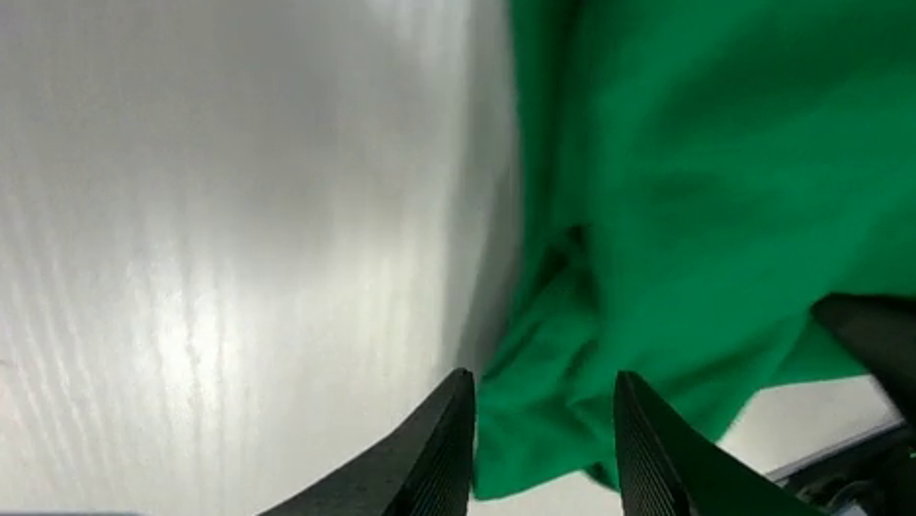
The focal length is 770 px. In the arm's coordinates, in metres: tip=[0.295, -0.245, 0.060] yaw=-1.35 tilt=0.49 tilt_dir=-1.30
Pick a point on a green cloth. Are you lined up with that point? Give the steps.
Green cloth: at (772, 114)
Where the gripper would land: (445, 236)
Error right in the picture ≈ 0.058 m
Error up in the picture ≈ 0.035 m
Picture right, in the arm's axes = (cos(yaw), sin(yaw)) = (cos(-1.35), sin(-1.35)) = (0.219, -0.976)
Picture up, in the arm's axes = (-sin(yaw), cos(yaw)) = (0.976, 0.219)
Move = error right · picture right + error up · picture up = 0.058 · (0.219, -0.976) + 0.035 · (0.976, 0.219) = (0.047, -0.049) m
Target = tip + move = (0.295, -0.245) + (0.047, -0.049) = (0.342, -0.294) m
Length of the move = √(0.047² + (-0.049)²) = 0.068 m
Lined up (within 0.02 m)? 0.068 ≥ 0.02, so no
